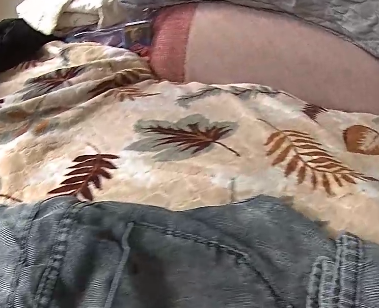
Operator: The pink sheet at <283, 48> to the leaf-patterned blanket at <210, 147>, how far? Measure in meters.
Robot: 0.336 m.
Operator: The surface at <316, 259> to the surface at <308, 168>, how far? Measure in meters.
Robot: 0.164 m.
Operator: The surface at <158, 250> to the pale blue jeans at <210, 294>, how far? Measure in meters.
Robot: 0.050 m.
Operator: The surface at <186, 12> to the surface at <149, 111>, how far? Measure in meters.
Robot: 0.287 m.
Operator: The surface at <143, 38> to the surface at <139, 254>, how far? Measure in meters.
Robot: 0.576 m.
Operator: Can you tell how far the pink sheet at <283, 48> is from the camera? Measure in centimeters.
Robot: 59.8 cm.
